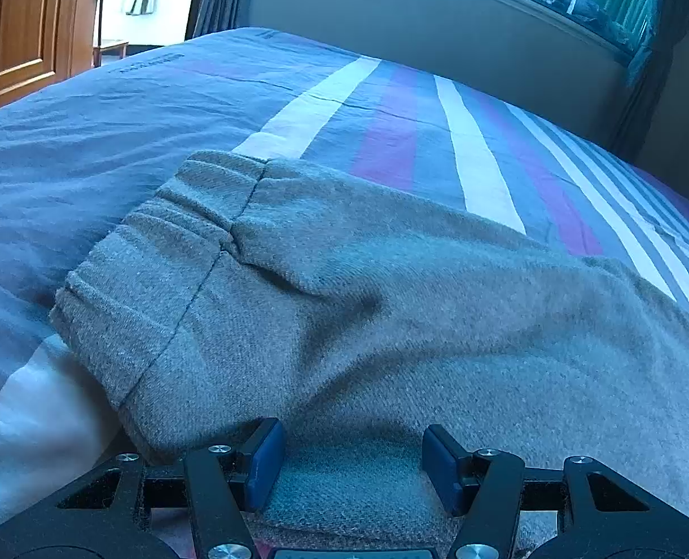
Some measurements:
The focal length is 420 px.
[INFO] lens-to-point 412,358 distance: 0.17 m.
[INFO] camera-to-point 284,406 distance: 0.14 m.
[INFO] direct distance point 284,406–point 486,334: 0.10 m.
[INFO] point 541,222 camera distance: 0.38 m.
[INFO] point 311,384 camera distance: 0.15 m.
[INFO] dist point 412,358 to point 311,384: 0.04 m.
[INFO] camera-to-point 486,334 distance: 0.19 m.
